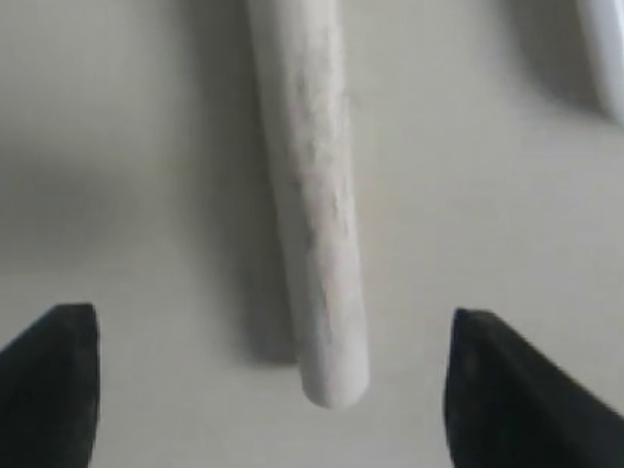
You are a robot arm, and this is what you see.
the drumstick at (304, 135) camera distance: 5 inches
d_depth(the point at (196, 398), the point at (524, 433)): 3 inches
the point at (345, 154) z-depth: 6 inches
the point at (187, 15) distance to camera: 5 inches
